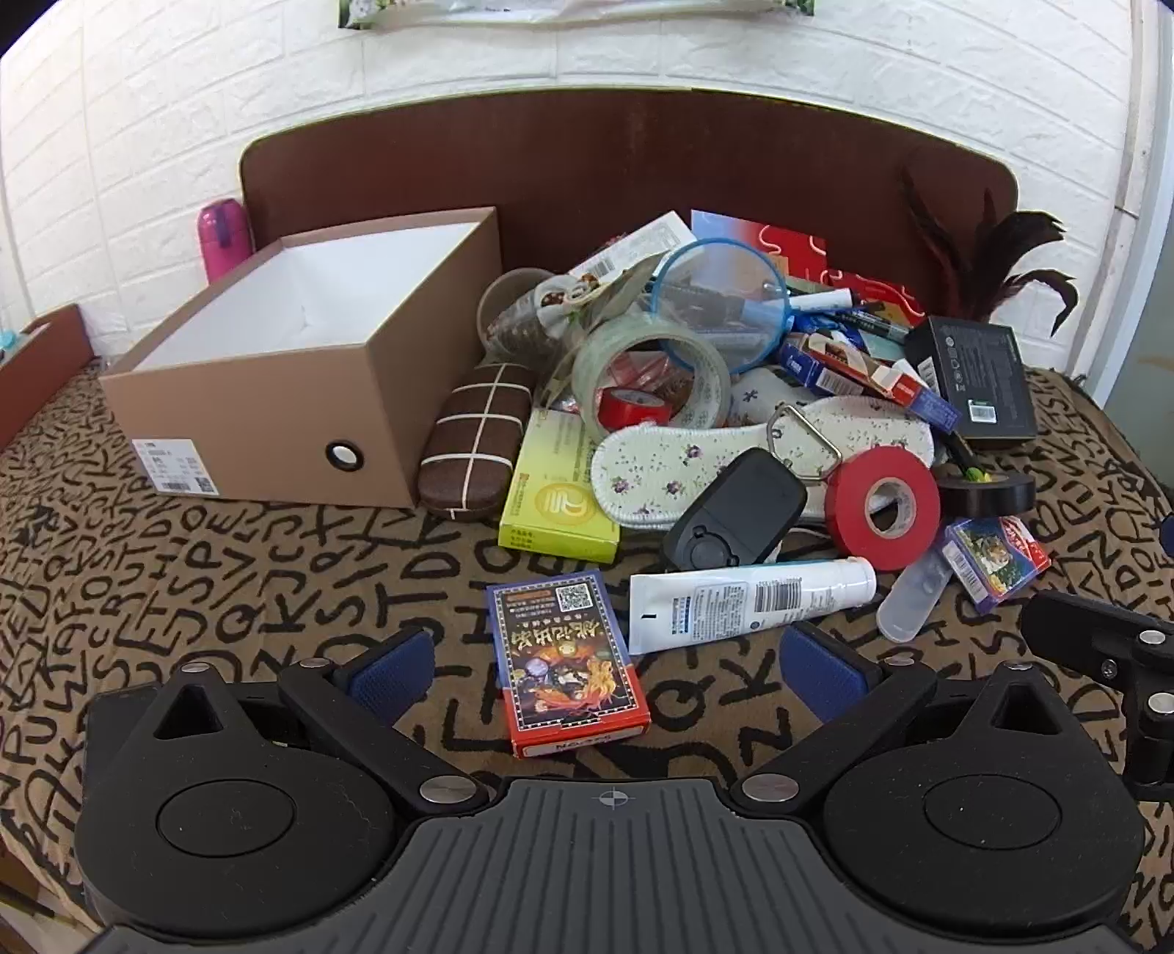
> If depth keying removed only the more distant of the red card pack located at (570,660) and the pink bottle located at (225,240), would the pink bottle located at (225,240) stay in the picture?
No
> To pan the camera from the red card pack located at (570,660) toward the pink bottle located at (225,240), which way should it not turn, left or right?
Right
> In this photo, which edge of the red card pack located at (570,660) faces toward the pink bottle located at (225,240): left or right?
Left
